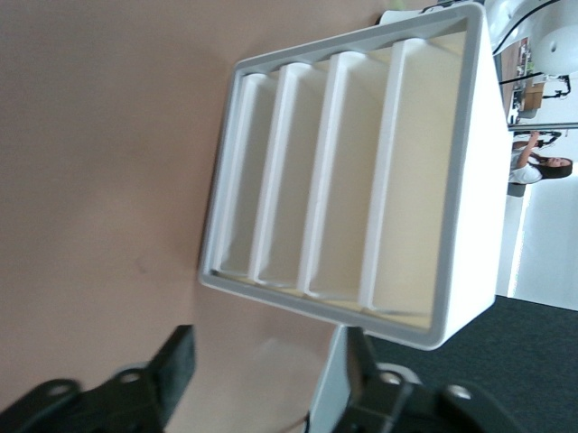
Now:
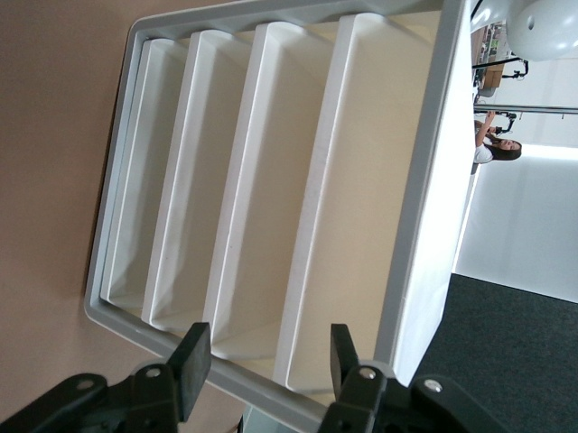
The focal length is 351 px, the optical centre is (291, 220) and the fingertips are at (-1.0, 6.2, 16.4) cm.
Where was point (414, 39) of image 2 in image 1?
[451, 54]
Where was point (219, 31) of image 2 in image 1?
[301, 63]
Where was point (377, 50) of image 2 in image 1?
[423, 67]
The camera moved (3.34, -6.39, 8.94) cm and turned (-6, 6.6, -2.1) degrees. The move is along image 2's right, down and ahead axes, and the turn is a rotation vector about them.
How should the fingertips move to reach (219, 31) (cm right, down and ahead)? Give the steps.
Same point in image 1: (301, 63)
Lens distortion: small
Corrected for the turn = (301, 63) rotated by (6, -6.6, 2.1) degrees = (267, 16)
Shift in x = 267 - 219 = 48 px
Pixels from centre = 267 - 291 = -24 px
Depth = (focal length * move right - pixels from centre * move ahead) / shift = (351 * 3.34 - (-24) * 8.94) / 48 = (1172.34 - (-214.56)) / 48 = 1386.9 / 48 = 28.9 cm
Right of the camera: about -6.0 cm
Down from the camera: about -15.8 cm
From the fingertips = (right, down, depth) - fingertips = (-6.0, -15.8, 28.9) - (-1.0, 6.2, 16.4) = (-5.0, -22.0, 12.5) cm
Between the fingers? no
